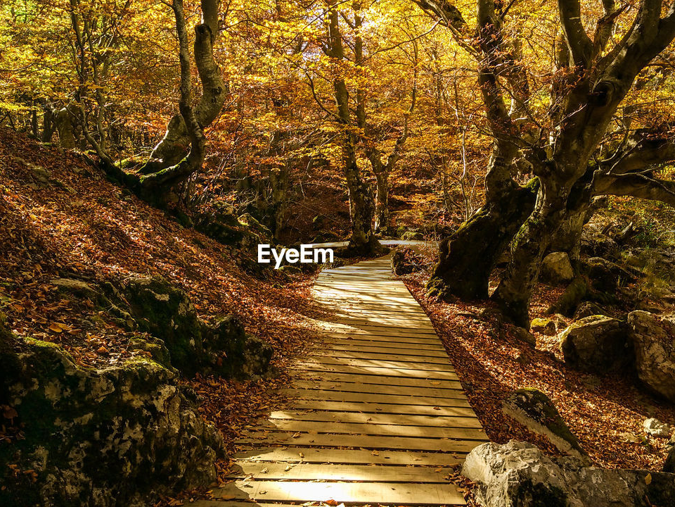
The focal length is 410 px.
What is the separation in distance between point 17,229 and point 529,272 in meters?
7.70

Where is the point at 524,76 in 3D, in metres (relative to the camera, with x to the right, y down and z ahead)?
(3.68, -3.47, 7.78)

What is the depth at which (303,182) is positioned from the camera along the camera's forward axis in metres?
23.5

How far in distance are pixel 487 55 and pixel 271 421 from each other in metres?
6.96

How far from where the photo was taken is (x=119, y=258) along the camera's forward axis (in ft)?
18.0

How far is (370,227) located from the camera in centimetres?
1610

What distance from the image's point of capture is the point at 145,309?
4.50 m

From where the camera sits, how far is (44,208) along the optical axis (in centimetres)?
572

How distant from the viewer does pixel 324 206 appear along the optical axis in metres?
25.0

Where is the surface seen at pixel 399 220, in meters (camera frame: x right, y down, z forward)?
(4.07, -2.11, 26.22)

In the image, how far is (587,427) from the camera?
5477mm

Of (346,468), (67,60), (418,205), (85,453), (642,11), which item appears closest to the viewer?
(85,453)

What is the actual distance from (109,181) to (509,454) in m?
8.57

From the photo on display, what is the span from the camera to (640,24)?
18.4 ft

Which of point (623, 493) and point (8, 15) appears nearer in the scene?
point (623, 493)

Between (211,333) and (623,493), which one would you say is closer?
(623,493)

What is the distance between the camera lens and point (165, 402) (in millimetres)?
3154

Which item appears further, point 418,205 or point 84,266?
point 418,205

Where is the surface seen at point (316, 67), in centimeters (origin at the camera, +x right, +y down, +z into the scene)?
(-61, -567, 1271)

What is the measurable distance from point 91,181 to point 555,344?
962cm

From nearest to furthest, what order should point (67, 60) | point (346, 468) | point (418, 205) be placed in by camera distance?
1. point (346, 468)
2. point (67, 60)
3. point (418, 205)

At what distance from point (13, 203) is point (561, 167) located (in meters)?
7.79

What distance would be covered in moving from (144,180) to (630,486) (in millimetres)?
9339
